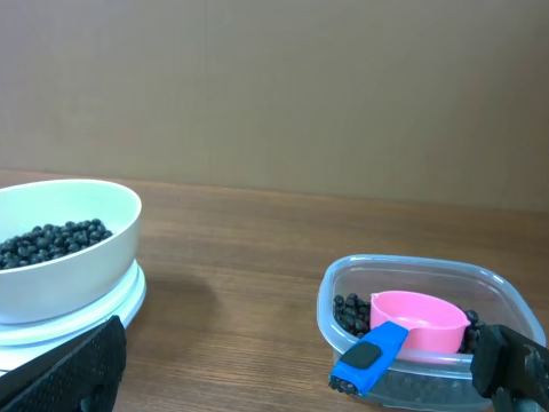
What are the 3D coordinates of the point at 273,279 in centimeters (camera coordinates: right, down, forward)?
(0.0, 8.4, 42.2)

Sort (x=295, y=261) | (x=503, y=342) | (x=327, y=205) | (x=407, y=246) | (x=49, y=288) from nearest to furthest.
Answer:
(x=503, y=342) → (x=49, y=288) → (x=295, y=261) → (x=407, y=246) → (x=327, y=205)

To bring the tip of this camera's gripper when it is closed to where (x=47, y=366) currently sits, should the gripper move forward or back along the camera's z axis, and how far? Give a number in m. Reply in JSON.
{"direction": "back", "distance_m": 0.022}

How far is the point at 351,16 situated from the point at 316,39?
5.8 centimetres

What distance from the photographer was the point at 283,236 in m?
0.508

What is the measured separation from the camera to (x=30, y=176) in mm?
688

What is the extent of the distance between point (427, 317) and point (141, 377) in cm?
24.1

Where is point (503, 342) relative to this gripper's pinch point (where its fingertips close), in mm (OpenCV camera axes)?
(46, -3, -12)

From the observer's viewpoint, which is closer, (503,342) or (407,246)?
(503,342)

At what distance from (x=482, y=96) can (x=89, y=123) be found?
637 mm

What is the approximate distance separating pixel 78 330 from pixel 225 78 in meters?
0.413

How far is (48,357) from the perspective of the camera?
0.075 meters

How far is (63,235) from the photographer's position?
38.8cm

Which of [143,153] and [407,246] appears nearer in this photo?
[407,246]

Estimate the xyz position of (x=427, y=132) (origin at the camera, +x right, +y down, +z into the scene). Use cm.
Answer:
(24.1, -11.6, 56.4)

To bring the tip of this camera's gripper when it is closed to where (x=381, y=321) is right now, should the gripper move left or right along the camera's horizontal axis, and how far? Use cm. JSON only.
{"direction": "right", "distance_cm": 7.4}

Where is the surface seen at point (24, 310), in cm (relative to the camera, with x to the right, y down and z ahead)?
(-18.2, 7.7, 28.6)

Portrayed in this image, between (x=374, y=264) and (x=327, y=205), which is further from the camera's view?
(x=327, y=205)

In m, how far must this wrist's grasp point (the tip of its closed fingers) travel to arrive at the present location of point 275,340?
0.262

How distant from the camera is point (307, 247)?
48.4 cm

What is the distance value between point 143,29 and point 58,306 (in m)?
0.443

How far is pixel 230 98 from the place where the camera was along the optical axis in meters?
0.597

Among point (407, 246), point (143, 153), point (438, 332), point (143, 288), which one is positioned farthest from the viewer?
point (143, 153)

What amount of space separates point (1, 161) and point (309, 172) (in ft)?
1.859

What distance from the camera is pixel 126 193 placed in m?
0.383

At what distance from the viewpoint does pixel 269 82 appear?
57.5cm

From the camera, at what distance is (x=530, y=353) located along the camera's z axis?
7.2cm
